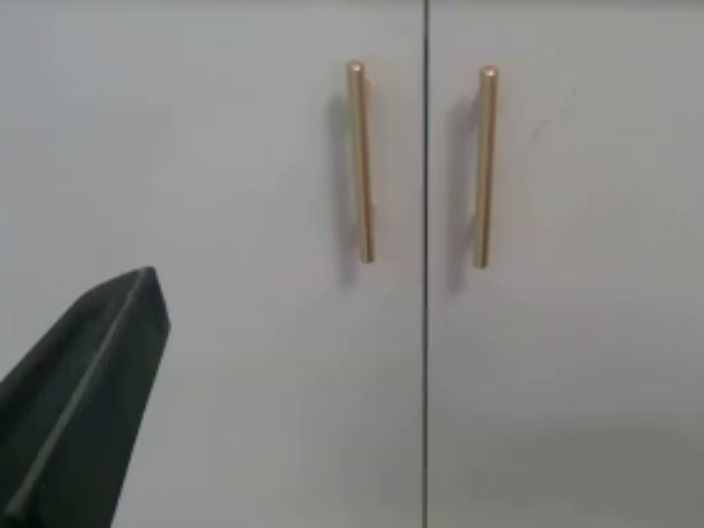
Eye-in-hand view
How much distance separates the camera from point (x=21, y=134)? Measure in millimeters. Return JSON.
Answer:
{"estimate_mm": 573}
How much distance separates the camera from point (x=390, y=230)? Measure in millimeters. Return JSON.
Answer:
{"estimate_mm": 577}
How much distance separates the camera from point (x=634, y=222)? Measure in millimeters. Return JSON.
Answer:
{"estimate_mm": 547}
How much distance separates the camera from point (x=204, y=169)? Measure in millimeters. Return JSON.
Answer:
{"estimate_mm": 567}
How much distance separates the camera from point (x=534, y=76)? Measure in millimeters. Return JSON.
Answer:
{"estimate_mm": 494}
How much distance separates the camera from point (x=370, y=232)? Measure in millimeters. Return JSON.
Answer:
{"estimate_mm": 544}
